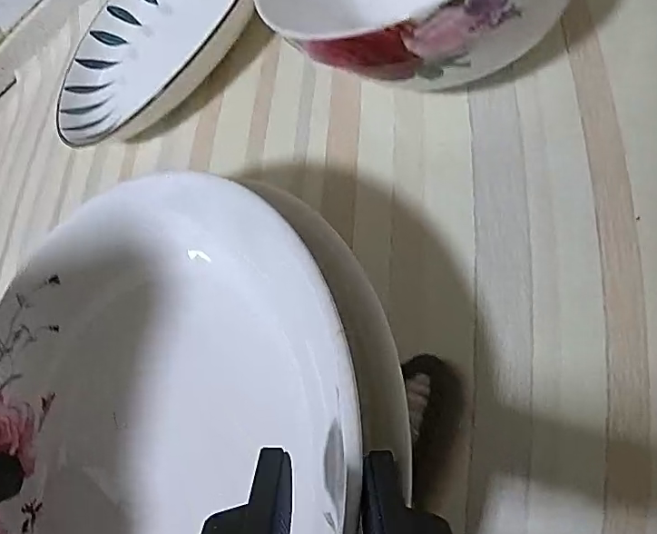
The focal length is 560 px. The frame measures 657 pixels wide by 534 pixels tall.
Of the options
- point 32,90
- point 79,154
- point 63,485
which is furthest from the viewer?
point 32,90

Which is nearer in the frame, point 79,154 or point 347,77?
point 347,77

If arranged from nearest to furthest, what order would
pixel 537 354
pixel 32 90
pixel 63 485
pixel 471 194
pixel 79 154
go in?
1. pixel 537 354
2. pixel 471 194
3. pixel 63 485
4. pixel 79 154
5. pixel 32 90

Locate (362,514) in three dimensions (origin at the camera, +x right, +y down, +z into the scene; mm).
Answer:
(7, 50, 108)

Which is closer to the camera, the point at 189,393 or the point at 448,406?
the point at 448,406

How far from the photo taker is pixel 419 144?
19.0cm

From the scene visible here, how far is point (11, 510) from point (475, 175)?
218 millimetres

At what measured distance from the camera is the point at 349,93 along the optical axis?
21.7 centimetres

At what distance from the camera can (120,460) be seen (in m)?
0.187

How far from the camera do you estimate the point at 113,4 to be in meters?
0.358

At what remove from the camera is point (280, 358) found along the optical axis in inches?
6.18

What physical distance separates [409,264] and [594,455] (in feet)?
0.263

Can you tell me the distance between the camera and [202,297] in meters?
0.182

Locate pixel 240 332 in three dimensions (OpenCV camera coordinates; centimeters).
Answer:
(-2.7, 2.0, 17.0)

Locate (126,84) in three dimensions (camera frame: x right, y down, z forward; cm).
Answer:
(-12.7, -11.8, 33.2)

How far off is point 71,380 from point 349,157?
5.41 inches

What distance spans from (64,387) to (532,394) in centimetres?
17.2

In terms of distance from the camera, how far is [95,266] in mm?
199

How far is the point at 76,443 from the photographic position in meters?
0.199

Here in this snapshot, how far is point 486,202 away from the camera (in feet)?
0.553

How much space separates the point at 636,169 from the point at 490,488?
0.322ft

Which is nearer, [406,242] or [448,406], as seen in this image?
[448,406]

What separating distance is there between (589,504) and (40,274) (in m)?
0.206
